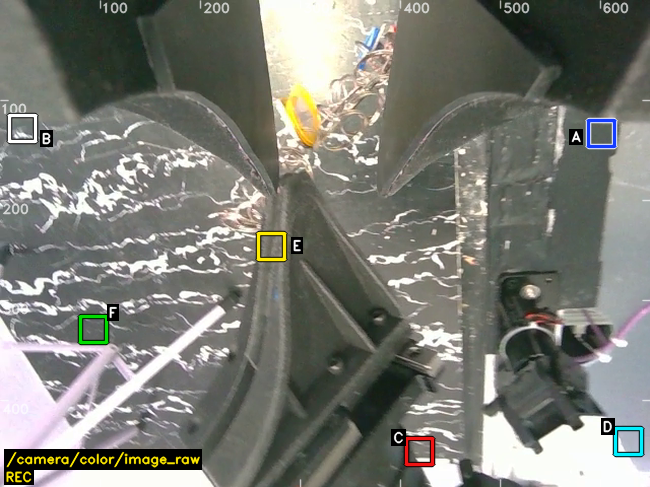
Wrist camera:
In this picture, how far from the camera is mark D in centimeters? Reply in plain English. Around 56.8cm.
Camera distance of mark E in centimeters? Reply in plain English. About 16.2cm.
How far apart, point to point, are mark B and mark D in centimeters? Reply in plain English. Approximately 91.1cm.
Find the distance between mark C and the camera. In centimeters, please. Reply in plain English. 63.7cm, roughly.
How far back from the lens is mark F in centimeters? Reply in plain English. Estimated at 61.1cm.
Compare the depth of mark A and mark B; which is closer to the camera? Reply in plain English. Mark A, I think.
